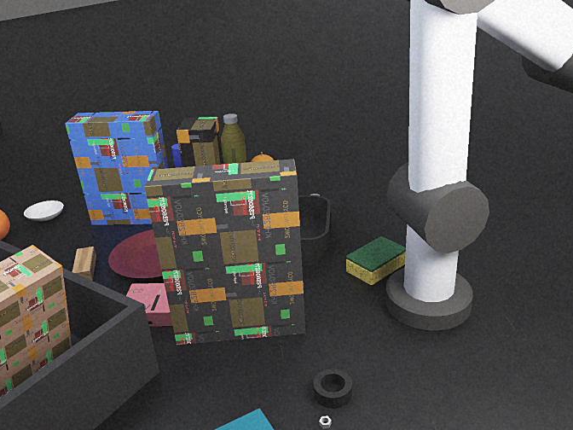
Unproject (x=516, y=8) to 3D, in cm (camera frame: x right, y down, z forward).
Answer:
(26.9, -24.2, 64.2)

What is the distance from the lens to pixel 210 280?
773 millimetres

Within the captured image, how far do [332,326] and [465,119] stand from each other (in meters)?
0.361

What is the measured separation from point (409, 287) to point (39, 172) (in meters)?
1.028

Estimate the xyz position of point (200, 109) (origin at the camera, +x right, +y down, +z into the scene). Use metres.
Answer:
(-0.278, -0.342, 1.803)

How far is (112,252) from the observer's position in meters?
1.036

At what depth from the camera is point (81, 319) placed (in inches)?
32.13

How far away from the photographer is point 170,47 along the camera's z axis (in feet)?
8.750

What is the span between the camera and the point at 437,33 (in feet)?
2.077

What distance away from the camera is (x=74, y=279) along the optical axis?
0.780 m

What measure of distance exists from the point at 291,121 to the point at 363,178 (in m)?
0.450

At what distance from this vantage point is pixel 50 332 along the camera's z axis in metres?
0.748

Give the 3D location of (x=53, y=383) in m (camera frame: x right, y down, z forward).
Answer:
(-0.263, 0.190, 0.630)

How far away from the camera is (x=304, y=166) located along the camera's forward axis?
1362mm

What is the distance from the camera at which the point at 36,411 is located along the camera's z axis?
24.39 inches

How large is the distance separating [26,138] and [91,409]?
1.194 meters
